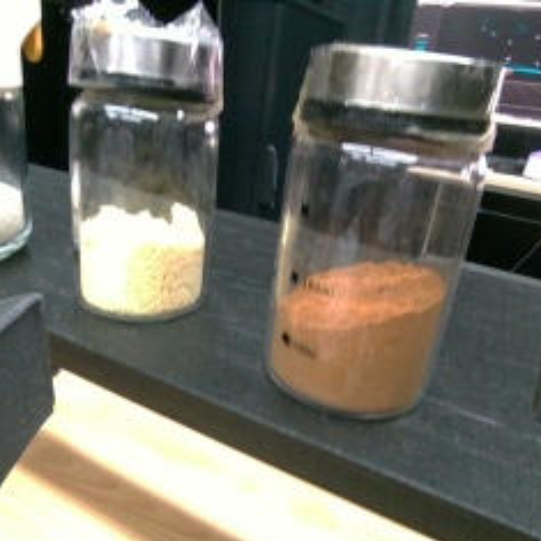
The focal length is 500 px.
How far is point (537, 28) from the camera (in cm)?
147.0
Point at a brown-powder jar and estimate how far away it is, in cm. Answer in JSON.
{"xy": [381, 231], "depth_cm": 13.6}
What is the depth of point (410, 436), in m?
0.154
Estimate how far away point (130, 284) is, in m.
0.197
